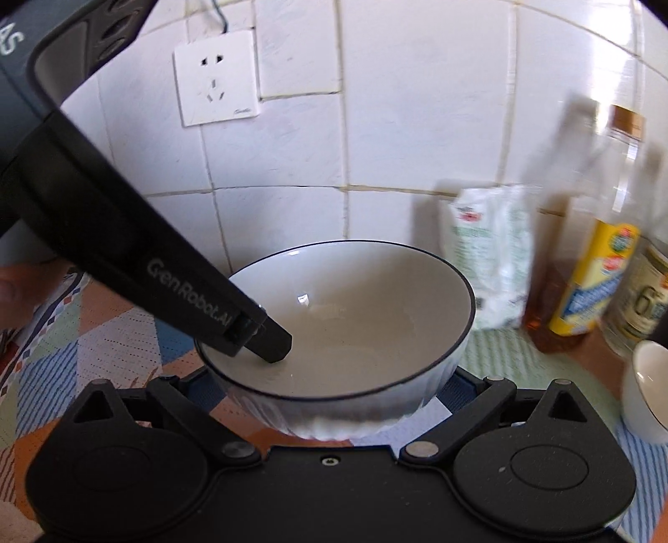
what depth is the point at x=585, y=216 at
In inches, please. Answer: 8.1
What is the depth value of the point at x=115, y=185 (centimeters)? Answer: 6.1
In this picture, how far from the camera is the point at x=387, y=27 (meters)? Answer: 0.190
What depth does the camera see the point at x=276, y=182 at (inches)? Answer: 12.1
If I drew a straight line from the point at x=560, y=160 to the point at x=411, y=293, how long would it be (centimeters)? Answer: 23.5
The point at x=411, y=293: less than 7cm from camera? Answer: no
